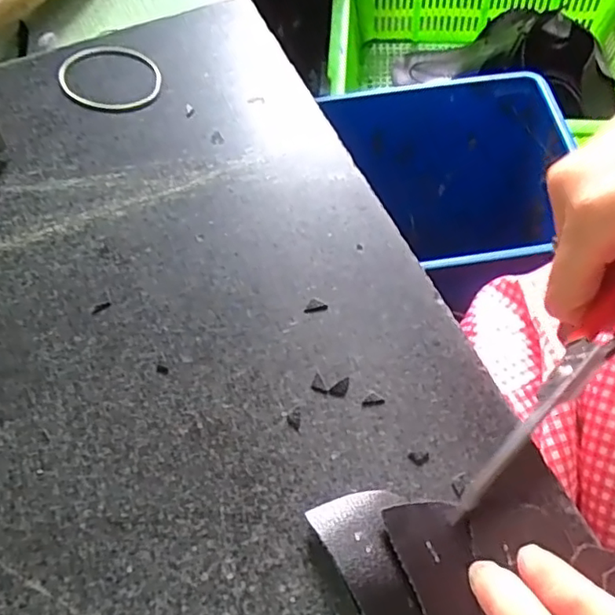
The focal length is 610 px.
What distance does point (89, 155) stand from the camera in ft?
1.00

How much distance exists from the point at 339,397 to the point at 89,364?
103 millimetres

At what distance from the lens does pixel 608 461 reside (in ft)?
0.97

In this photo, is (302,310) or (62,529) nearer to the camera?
(62,529)

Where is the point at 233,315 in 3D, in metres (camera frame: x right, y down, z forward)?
(-0.031, 0.003, 0.258)

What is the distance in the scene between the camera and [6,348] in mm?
255

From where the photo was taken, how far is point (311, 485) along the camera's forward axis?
0.725 ft

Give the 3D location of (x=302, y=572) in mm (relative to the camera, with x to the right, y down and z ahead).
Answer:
(-2, 91, 206)

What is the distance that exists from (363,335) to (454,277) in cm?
38.6

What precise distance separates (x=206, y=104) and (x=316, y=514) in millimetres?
216

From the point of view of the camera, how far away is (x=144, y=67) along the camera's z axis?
1.102ft

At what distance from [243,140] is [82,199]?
3.24 inches

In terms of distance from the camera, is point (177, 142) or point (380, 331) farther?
point (177, 142)

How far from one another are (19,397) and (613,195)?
9.55 inches

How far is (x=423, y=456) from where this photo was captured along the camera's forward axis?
0.737 ft

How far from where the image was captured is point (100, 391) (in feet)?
0.80

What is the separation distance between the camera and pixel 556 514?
21.2 centimetres

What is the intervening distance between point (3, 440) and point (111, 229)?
0.336ft

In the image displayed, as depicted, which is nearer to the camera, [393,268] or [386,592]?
[386,592]

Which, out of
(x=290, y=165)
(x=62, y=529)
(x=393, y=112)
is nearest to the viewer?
(x=62, y=529)

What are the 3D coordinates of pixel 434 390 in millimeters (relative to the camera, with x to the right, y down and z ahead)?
(50, 33, 238)

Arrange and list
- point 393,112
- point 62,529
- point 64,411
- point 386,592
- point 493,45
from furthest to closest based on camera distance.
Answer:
point 493,45, point 393,112, point 64,411, point 62,529, point 386,592

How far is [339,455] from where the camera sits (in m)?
0.23
